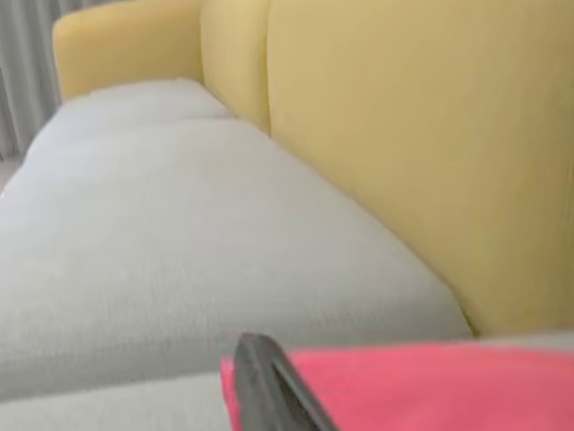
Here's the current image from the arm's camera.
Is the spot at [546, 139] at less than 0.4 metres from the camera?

No.

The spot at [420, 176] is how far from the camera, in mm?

770 millimetres.

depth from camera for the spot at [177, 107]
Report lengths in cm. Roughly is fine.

185 centimetres.

